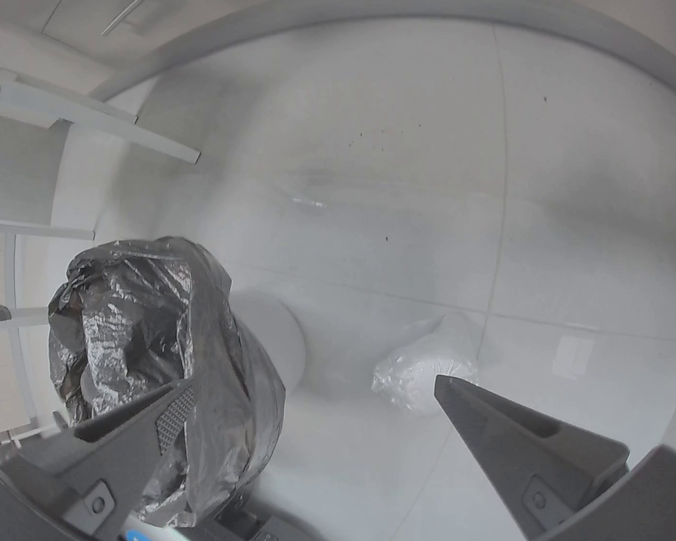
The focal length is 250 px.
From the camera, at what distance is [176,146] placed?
1.138ft

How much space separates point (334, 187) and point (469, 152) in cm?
18.7

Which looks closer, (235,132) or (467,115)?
(467,115)

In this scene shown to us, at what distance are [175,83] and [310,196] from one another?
499 mm

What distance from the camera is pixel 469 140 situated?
28.6 centimetres

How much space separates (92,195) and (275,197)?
718mm

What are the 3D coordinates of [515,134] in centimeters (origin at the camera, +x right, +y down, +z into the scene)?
(24.2, -17.5, 26.9)

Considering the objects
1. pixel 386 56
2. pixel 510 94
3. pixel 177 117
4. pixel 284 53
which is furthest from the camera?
pixel 177 117

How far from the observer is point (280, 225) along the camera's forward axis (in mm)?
361

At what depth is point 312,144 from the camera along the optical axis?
34.3 centimetres

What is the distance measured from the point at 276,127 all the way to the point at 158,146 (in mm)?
204

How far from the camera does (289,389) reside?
1.196 feet

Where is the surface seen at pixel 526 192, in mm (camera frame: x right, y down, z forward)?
(243, -95, 270)

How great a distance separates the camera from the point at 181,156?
1.215 ft

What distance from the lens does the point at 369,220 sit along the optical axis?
0.326 metres

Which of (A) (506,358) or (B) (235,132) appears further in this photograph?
(B) (235,132)

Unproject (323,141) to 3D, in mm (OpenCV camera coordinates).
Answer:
(-19, -189, 338)

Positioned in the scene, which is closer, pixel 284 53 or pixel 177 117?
pixel 284 53

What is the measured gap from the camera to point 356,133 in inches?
12.80

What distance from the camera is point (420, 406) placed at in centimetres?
24.5

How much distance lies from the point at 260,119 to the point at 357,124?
0.562 ft

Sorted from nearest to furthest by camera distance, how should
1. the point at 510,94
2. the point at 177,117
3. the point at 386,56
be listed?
1. the point at 510,94
2. the point at 386,56
3. the point at 177,117

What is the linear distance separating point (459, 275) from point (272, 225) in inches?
10.63
